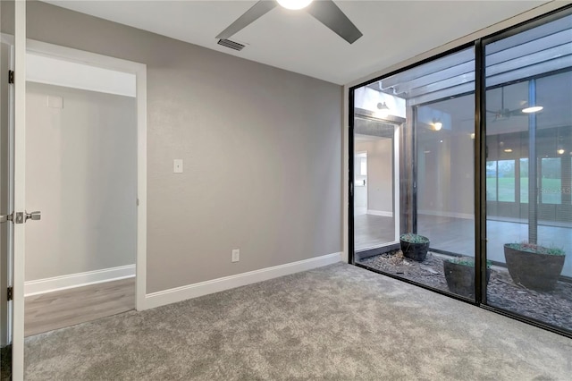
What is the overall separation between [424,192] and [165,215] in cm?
311

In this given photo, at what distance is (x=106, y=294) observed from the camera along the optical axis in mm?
2760

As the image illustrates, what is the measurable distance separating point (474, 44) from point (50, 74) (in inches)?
166

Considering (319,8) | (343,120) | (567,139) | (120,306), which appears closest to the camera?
(319,8)

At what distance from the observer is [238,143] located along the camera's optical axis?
9.44 feet

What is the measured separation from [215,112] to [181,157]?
1.97 ft

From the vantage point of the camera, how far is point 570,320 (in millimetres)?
2039

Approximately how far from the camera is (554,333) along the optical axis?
2020 millimetres

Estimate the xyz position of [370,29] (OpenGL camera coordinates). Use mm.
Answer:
(763, 1450, -2365)

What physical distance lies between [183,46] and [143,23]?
374mm

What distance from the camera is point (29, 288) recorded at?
2740 millimetres

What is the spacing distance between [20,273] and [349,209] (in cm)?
331

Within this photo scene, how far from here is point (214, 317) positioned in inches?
87.4

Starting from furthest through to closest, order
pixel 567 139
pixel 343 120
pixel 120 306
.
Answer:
pixel 343 120 > pixel 120 306 > pixel 567 139

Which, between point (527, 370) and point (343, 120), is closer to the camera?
point (527, 370)

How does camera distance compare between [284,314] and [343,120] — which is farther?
[343,120]

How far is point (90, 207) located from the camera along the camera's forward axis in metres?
3.10

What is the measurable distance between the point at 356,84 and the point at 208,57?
2.00 m

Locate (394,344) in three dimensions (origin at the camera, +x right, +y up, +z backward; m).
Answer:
(0.77, -1.09, -1.86)

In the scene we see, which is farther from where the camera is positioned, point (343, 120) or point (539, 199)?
point (343, 120)

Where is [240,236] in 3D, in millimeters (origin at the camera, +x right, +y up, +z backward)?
(-502, -512, -2910)

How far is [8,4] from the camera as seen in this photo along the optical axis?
1.76 metres

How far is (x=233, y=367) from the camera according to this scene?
5.37 feet
